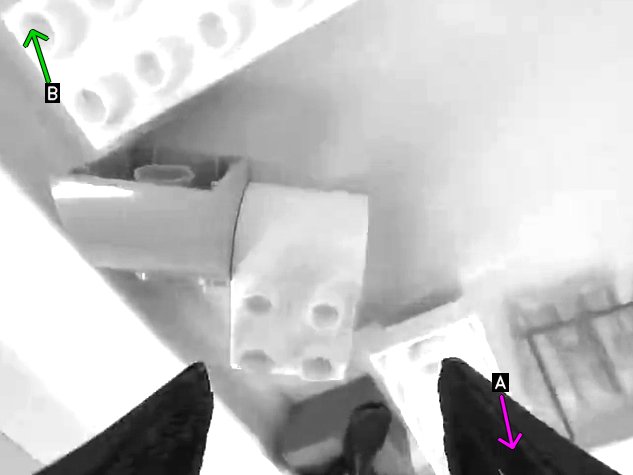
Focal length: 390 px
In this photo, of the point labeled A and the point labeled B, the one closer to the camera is the point labeled A.
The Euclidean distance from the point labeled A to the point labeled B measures five inches.
